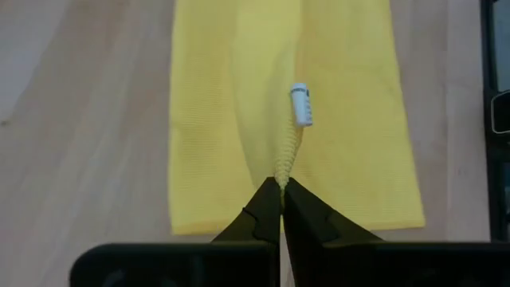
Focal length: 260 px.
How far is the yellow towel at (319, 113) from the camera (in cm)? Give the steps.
Actual span ≈ 21.9 cm
Edge pixels: (169, 117), (404, 111)
Span in the image = √((404 − 169)² + (117 − 111)²) = 235 px
Depth = focal length × actual span ÷ span in the image = 260 × 21.9 ÷ 235 = 24.2 cm
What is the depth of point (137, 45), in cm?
22.5
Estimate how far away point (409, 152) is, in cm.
24.1
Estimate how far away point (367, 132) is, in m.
0.238
